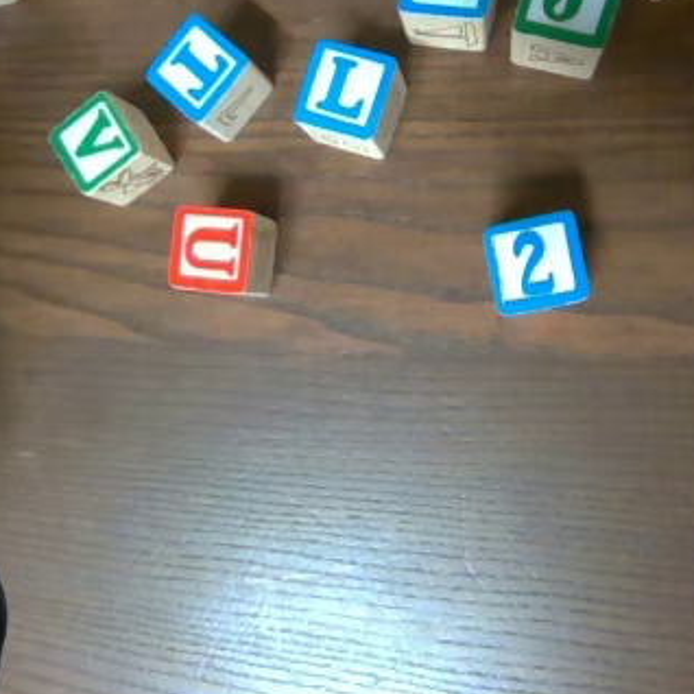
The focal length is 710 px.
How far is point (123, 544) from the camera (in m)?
0.30
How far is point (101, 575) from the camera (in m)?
0.30
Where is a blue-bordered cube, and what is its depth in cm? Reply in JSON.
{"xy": [208, 79], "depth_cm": 25.5}
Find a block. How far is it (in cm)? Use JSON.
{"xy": [568, 3], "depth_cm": 22.7}
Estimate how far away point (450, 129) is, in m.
0.27
